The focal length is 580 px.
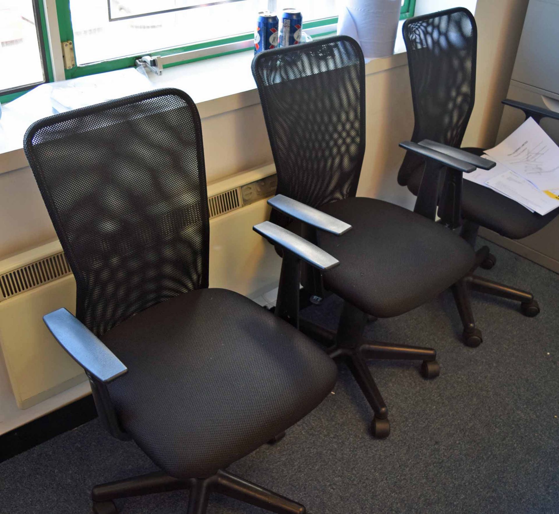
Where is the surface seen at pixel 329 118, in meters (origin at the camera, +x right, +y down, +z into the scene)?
(0.15, -0.42, 1.76)

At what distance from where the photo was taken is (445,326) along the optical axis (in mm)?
2209

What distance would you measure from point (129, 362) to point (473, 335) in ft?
4.30

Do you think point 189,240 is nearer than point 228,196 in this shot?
Yes

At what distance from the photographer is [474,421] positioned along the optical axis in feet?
6.04

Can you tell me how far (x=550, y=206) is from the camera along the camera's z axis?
6.44 ft

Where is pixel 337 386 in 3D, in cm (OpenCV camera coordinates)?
(20, 44, 195)

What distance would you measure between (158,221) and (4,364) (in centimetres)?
62

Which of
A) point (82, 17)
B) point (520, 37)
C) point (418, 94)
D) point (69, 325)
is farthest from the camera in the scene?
point (520, 37)

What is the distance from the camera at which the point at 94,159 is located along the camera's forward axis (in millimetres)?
1258

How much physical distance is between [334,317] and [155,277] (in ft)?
3.10

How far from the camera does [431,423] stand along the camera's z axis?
1828 millimetres

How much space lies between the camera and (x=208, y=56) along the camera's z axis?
197cm

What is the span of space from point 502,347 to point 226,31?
151cm

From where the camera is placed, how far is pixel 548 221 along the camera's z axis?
2.00m

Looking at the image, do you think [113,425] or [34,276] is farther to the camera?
[34,276]

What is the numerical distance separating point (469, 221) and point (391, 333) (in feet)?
1.64

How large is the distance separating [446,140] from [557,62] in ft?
1.85

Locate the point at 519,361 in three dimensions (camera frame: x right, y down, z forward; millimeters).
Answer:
(856, 372, 2062)

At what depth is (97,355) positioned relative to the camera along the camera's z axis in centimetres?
109

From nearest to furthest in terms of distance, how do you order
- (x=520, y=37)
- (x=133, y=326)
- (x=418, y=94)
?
1. (x=133, y=326)
2. (x=418, y=94)
3. (x=520, y=37)

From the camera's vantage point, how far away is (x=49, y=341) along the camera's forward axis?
1542mm
